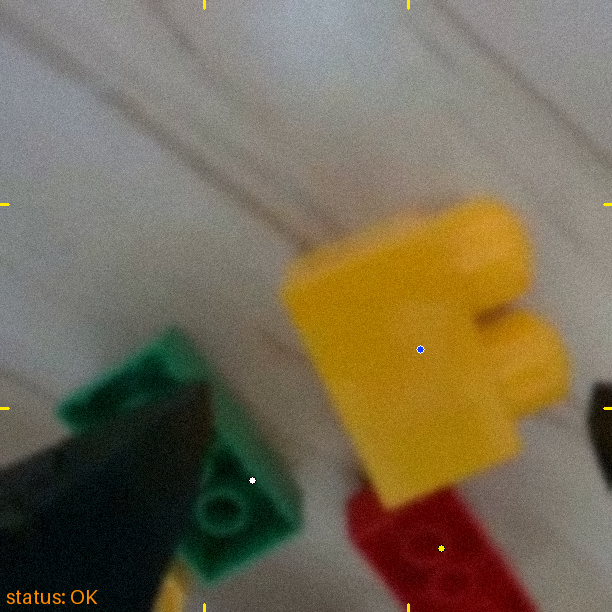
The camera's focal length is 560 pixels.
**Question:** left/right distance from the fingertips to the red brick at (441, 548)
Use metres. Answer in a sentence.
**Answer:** The off-center distance of the red brick at (441, 548) from the gripper centerline is 0.014m to the right.

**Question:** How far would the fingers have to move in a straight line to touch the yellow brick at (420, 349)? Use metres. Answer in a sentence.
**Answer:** The yellow brick at (420, 349) sits 0.022m from the gripper's fingertips.

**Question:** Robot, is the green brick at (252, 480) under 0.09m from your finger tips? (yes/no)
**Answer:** Yes.

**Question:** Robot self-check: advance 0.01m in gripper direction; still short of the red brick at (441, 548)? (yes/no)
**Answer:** Yes.

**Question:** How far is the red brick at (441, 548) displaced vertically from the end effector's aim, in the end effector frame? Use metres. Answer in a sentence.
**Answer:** In the wrist view, the vertical jog that puts the tool tip in line with the red brick at (441, 548) is 0.062m down.

